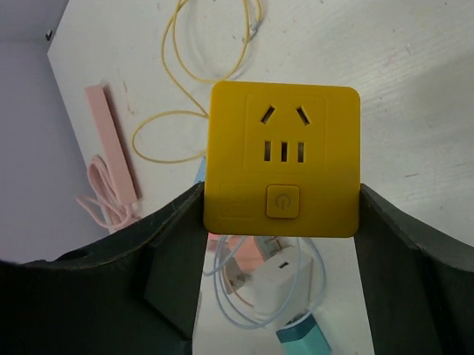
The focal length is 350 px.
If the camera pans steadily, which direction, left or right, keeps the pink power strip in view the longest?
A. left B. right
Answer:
A
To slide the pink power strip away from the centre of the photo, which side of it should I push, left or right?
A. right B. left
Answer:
A
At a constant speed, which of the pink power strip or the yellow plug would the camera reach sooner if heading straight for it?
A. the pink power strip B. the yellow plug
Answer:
B
